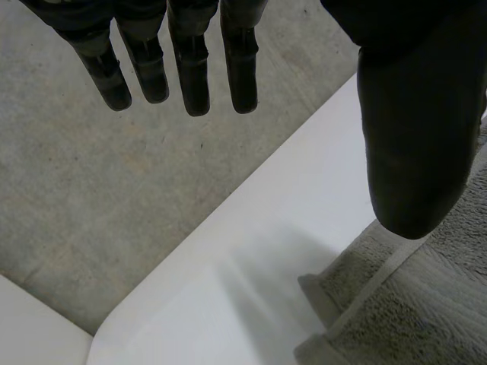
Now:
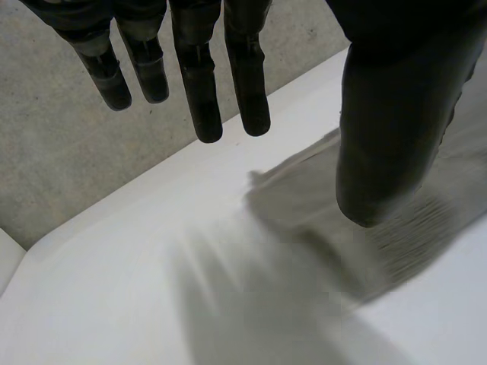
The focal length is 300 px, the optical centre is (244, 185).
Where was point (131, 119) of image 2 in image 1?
[181, 158]
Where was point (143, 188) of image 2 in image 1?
[213, 239]
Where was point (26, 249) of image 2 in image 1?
[92, 334]
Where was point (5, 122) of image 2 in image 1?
[47, 192]
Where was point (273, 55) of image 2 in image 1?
[327, 48]
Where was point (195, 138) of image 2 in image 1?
[257, 165]
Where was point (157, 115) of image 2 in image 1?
[210, 148]
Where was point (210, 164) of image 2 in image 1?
[297, 195]
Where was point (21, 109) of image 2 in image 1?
[62, 174]
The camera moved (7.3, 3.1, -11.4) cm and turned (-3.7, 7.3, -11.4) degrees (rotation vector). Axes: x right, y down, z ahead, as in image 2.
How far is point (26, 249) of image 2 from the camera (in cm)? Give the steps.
Same point in image 1: (92, 334)
Lens distortion: small
With the camera's turn undone = (92, 334) rotated by (3.7, -7.3, 11.4) degrees = (19, 284)
Shift in y = 284 − 249 = 35 px
Pixels from centre = 284 − 185 = 99 px
Depth = (focal length × move down − pixels from centre × move ahead) / shift = (300 × 3.1 − 99 × (-11.4)) / 35 = (930 − (-1128.6)) / 35 = 2058.6 / 35 = 58.8 cm
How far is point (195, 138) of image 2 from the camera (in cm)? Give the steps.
Same point in image 1: (257, 165)
Lens distortion: small
With the camera's turn undone = (257, 165) rotated by (3.7, -7.3, 11.4) degrees = (225, 145)
Shift in x = 225 − 195 = 30 px
Pixels from centre = 225 − 244 = -19 px
Depth = (focal length × move right − pixels from centre × move ahead) / shift = (300 × 7.3 − (-19) × (-11.4)) / 30 = (2190 − 216.6) / 30 = 1973.4 / 30 = 65.8 cm
